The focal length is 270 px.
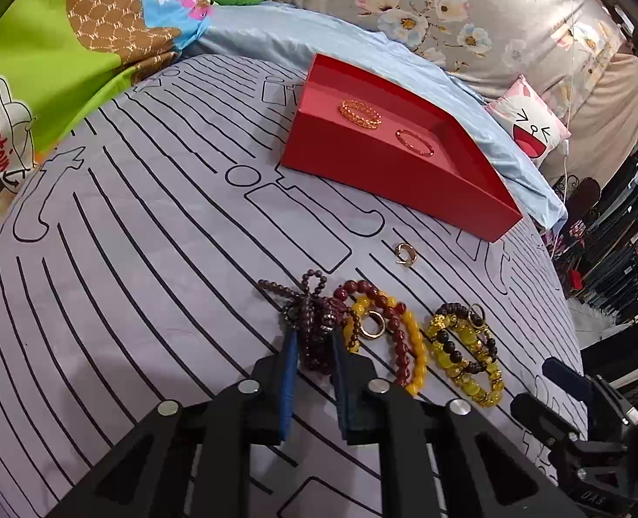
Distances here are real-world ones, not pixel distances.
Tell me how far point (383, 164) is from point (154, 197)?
16.2cm

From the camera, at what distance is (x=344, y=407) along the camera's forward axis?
71 millimetres

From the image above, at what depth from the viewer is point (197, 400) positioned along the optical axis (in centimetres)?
9.7

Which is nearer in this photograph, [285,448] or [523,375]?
[285,448]

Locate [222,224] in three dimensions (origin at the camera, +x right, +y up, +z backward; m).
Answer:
(-0.057, 0.021, -0.151)

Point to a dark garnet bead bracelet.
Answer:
[311,327]

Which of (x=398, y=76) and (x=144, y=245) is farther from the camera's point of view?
(x=398, y=76)

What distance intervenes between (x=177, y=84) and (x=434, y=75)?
3.373ft

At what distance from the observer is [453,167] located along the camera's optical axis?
333mm

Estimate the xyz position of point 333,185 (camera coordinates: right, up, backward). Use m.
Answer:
(0.012, 0.058, -0.206)

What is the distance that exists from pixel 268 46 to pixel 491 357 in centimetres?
54.7

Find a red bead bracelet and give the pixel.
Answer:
(399, 336)

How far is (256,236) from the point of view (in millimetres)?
155

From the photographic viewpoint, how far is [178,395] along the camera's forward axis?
0.311ft

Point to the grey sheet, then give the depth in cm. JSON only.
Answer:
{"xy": [140, 288], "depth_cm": 11.3}

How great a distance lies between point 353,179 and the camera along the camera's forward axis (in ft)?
0.668

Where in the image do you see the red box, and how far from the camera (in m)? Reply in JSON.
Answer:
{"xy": [400, 188], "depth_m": 0.208}

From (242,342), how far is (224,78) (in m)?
0.321

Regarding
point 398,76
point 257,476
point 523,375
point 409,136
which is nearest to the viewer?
point 257,476

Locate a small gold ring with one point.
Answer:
[406, 254]

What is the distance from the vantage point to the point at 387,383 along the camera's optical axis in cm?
7.6

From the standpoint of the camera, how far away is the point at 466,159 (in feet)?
1.034
